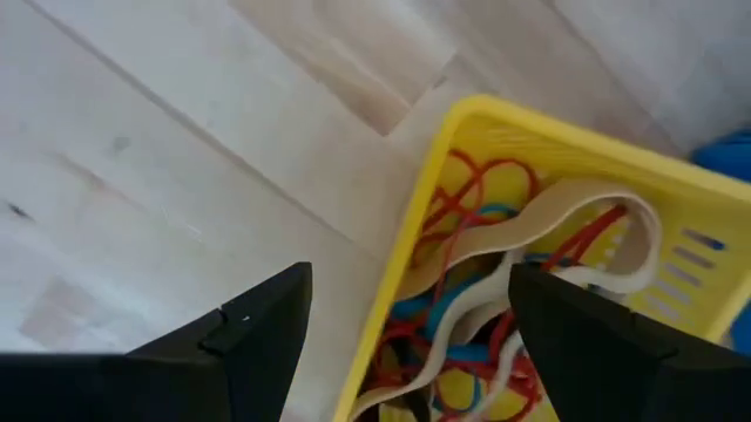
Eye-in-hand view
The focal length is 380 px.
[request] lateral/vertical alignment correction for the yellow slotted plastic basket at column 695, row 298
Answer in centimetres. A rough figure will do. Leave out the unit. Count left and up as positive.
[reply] [-10, -2]
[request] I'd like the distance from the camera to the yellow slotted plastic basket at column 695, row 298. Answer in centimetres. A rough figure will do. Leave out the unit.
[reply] 13
